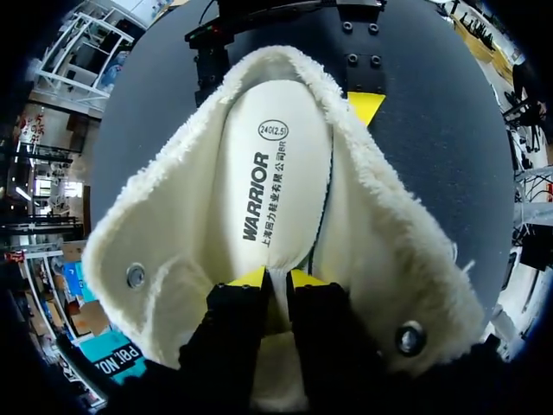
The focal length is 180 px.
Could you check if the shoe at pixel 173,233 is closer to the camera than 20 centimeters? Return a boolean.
True
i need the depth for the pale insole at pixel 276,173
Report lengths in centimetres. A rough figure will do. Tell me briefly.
Roughly 10 centimeters.
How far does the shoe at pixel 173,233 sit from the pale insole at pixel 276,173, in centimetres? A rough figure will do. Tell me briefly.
Around 6 centimeters, point to point.
